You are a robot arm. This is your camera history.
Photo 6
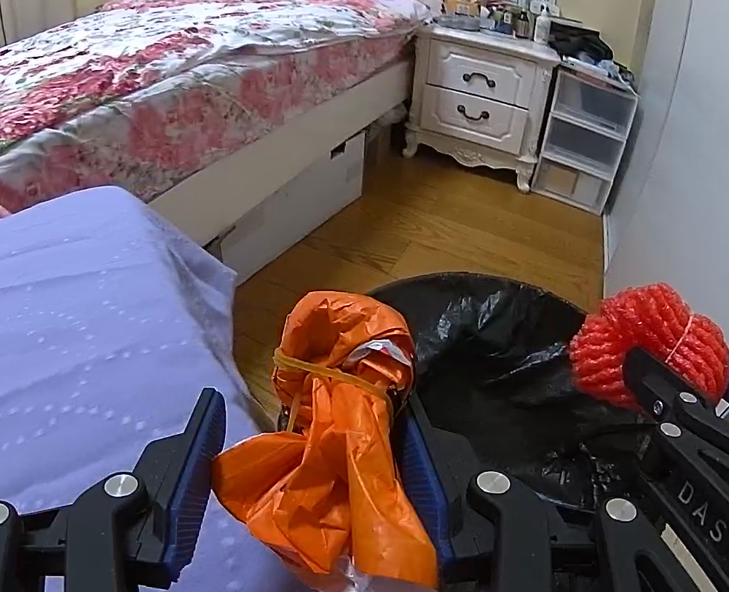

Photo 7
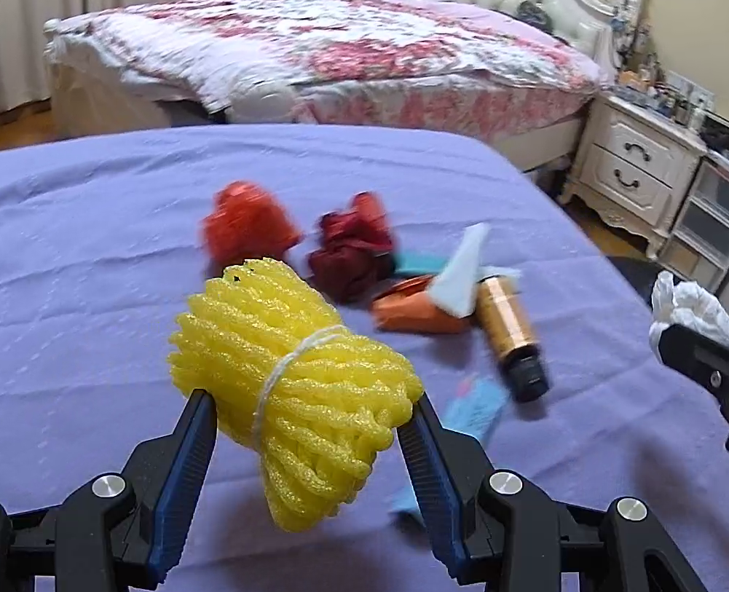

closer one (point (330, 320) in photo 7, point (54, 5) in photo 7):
Point (330, 320) in photo 7
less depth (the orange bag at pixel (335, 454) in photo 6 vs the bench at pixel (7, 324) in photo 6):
The orange bag
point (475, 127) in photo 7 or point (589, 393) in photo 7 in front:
Point (589, 393) in photo 7
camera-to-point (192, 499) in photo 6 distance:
79 millimeters
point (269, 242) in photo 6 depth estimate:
1202 millimeters
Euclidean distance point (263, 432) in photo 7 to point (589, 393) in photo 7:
195 millimeters
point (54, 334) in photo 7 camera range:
194 millimeters
